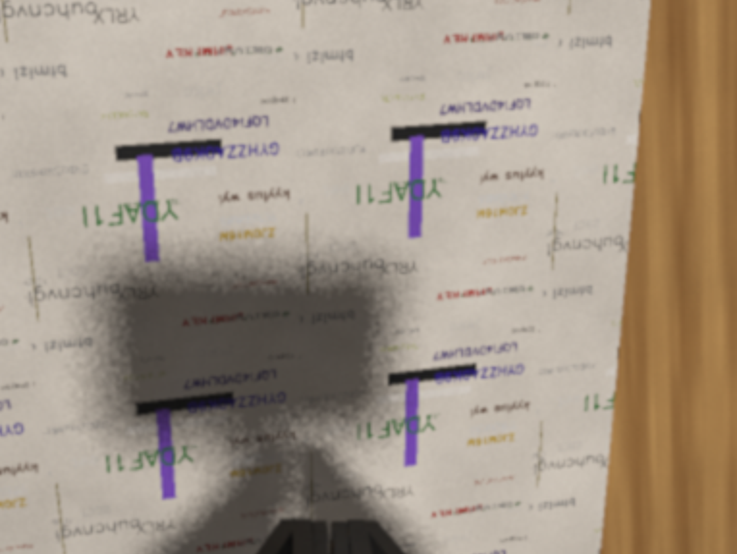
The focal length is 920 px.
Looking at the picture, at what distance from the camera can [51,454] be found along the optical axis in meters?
0.230

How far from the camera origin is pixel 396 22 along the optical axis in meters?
0.216

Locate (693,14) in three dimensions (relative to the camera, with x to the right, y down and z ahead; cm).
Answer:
(8.2, -6.7, 23.8)

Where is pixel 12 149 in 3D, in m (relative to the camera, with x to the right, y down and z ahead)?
(-0.081, -0.029, 0.201)

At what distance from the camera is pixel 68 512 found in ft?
0.778

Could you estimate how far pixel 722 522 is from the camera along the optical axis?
11.87 inches

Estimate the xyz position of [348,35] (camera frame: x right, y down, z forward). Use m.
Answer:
(-0.005, -0.057, 0.214)

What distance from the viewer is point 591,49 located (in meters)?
0.233

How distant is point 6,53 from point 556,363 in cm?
16.6

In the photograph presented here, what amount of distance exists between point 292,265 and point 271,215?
1.5 centimetres

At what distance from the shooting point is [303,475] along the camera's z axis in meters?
0.253

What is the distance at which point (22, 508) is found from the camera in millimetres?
233

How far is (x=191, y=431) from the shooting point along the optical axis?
0.239 m

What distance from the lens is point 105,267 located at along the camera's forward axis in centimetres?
21.7
